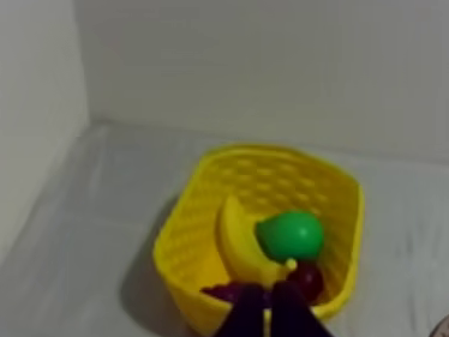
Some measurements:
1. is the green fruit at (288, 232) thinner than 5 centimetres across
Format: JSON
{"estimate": false}
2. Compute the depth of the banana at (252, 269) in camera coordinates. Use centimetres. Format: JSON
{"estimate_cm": 52.7}
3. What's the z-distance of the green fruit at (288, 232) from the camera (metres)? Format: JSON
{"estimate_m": 0.522}
